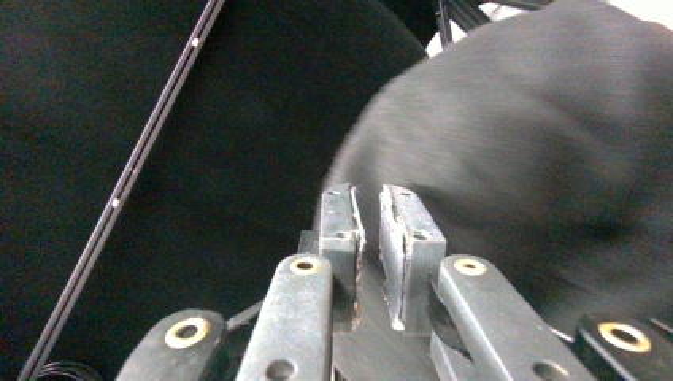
Q1. Is it the case that the surface at 149,308 lies farther from the camera than the surface at 391,45?
A: Yes
B: No
A1. B: No

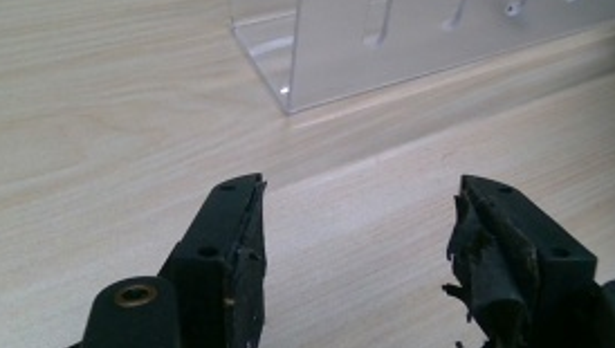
Q2. Is it the case that the rack at 384,12 lies farther from the camera than the surface at 200,295?
A: No
B: Yes
A2. B: Yes

